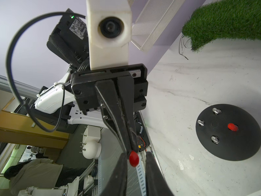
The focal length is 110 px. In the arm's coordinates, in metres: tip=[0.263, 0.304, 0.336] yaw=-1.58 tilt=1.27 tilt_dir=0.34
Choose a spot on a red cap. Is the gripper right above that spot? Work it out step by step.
Red cap: at (232, 127)
Going straight down, the gripper lands at: (135, 158)
Error right in the picture ≈ 0.056 m
Error up in the picture ≈ 0.066 m
Picture right, in the arm's axes = (cos(yaw), sin(yaw)) = (cos(-1.58), sin(-1.58)) = (-0.009, -1.000)
Picture up, in the arm's axes = (-sin(yaw), cos(yaw)) = (1.000, -0.009)
Move = error right · picture right + error up · picture up = 0.056 · (-0.009, -1.000) + 0.066 · (1.000, -0.009) = (0.065, -0.057) m
Goal = tip + move = (0.263, 0.304) + (0.065, -0.057) = (0.328, 0.247) m
Distance to move = √(0.065² + (-0.057)²) = 0.086 m
Lined up (within 0.02 m)? 0.086 ≥ 0.02, so no
